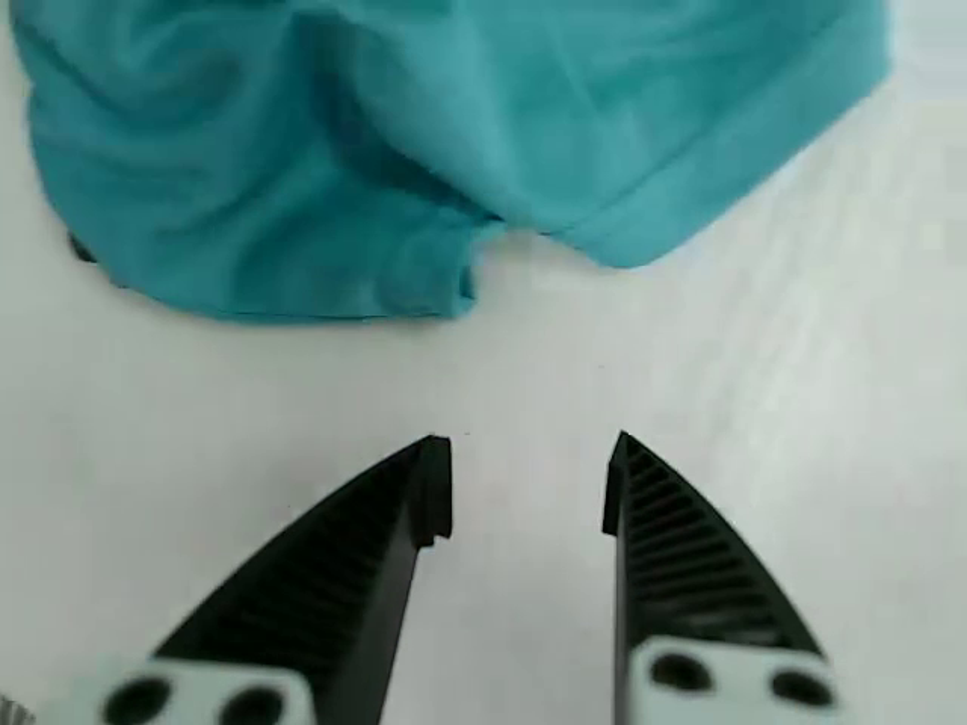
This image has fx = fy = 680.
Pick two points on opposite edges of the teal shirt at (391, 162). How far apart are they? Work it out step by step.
True span ≈ 21.3 cm
Endpoints: (37, 162), (784, 162)
Apparent span = 784 - 37 = 747 px
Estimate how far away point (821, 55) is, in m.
0.164
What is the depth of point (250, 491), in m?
0.209
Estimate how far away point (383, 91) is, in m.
0.161
